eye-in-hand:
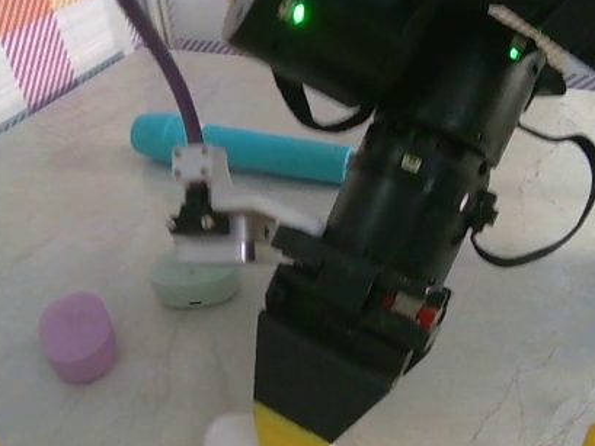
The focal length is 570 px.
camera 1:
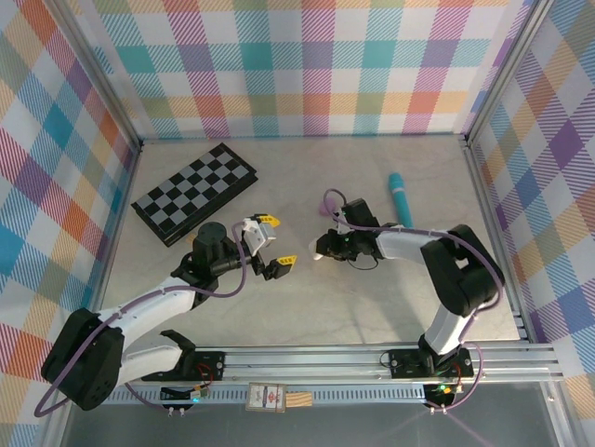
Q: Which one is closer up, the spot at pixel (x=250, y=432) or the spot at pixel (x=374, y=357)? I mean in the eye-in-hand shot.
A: The spot at pixel (x=374, y=357).
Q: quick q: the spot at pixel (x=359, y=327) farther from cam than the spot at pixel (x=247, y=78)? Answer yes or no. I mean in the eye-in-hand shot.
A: No.
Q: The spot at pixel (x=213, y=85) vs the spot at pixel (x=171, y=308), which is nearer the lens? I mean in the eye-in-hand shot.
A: The spot at pixel (x=171, y=308).
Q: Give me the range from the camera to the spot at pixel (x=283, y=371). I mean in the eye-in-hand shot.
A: 224 mm.
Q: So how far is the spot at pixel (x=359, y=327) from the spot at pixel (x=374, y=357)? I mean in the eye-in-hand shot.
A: 13 mm.
